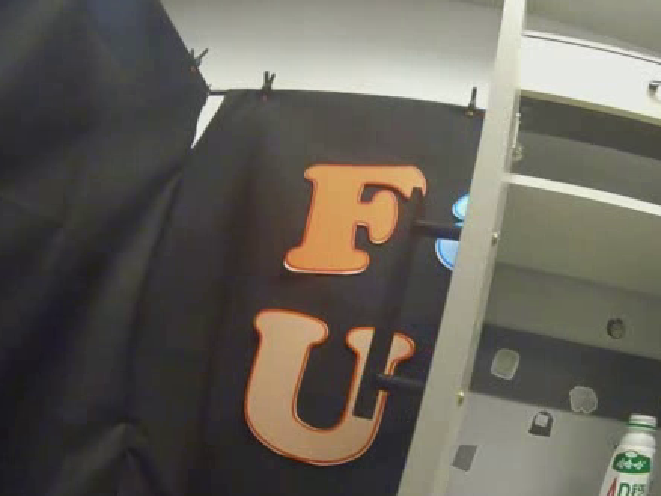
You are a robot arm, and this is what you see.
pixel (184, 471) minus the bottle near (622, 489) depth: 41 cm
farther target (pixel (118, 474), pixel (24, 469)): Pixel (118, 474)
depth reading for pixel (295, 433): 82 cm
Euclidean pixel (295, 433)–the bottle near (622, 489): 58 cm
